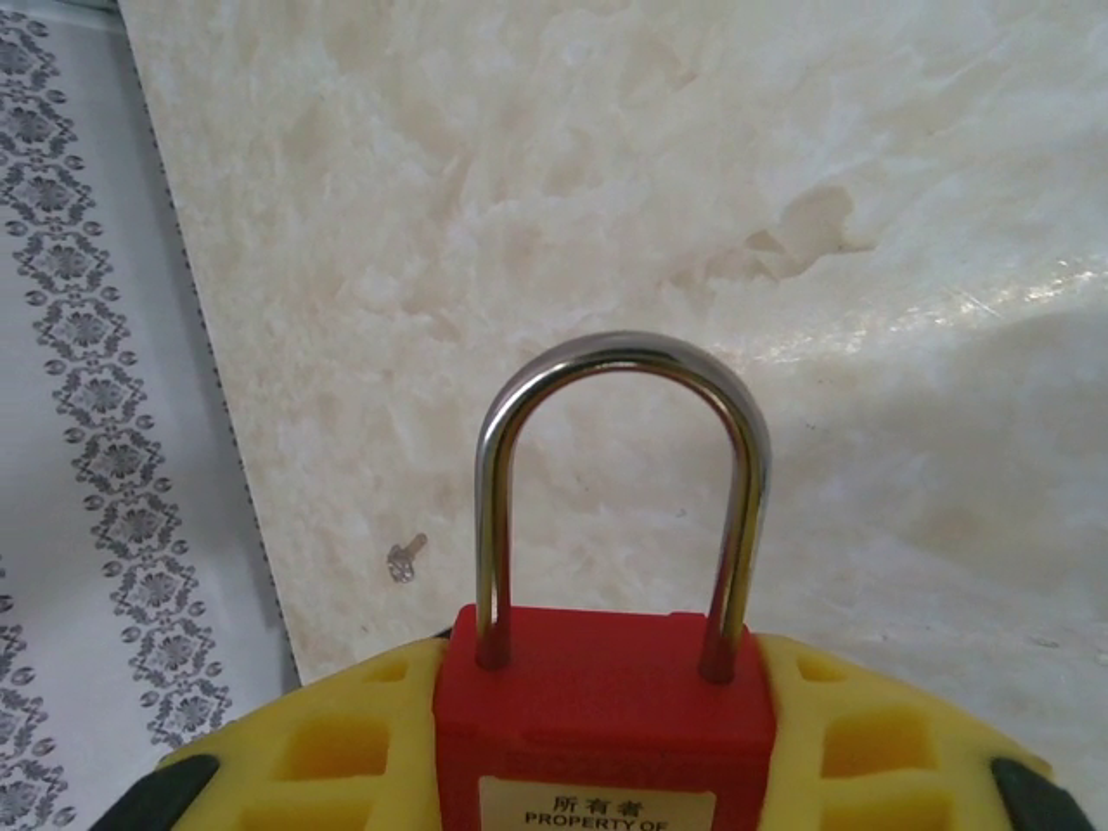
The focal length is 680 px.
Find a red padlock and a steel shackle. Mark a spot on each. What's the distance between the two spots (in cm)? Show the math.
Red padlock: at (579, 719), depth ≈ 7.2 cm
Steel shackle: at (648, 354), depth ≈ 8.1 cm
Difference across the image ≈ 4.0 cm
Depth difference = 8.1 - 7.2 = 0.9 cm
Distance = √(difference across the image² + depth difference²) = √(4.0² + 0.9²) = 4.1 cm
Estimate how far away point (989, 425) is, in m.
0.22
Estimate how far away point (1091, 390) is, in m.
0.20
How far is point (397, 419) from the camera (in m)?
0.43
